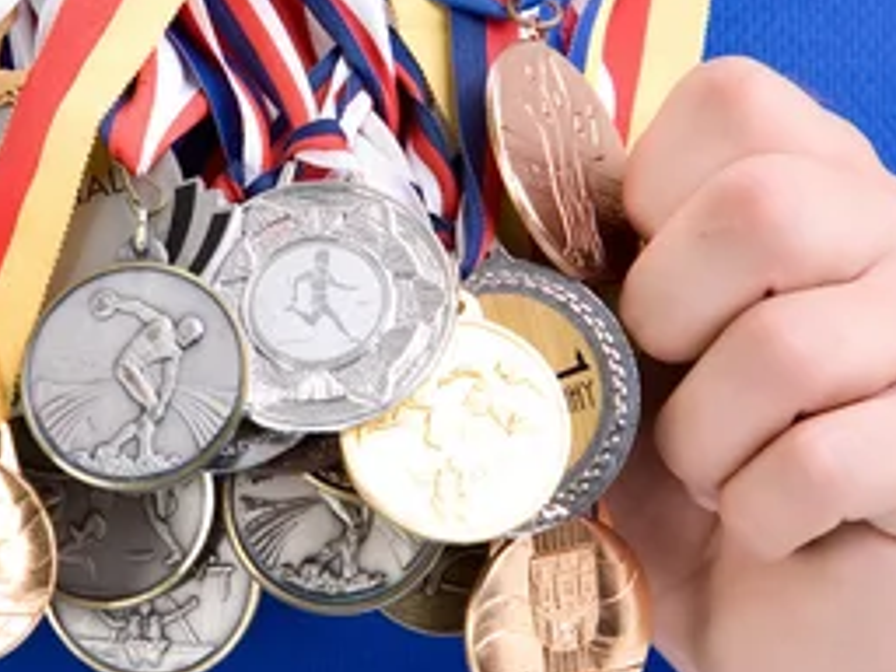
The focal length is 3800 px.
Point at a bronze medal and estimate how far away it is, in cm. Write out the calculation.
Position in the image: (561, 162)
Edge pixels: (516, 43), (607, 281)
Size in pixels = sqrt((607 - 516)^2 + (281 - 43)^2) = 255 px
Physical size: about 5.0 cm
Distance = focal length * physical size / size in pixels = 3800 * 5.0 / 255 = 74.5 cm
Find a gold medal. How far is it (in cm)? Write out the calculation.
Position in the image: (467, 442)
Edge pixels: (393, 519), (544, 358)
Size in pixels = sqrt((544 - 393)^2 + (519 - 358)^2) = 221 px
Physical size: about 4.1 cm
Distance = focal length * physical size / size in pixels = 3800 * 4.1 / 221 = 70.5 cm
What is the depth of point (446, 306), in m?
0.70
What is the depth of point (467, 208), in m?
0.75
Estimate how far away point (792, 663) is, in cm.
74.8
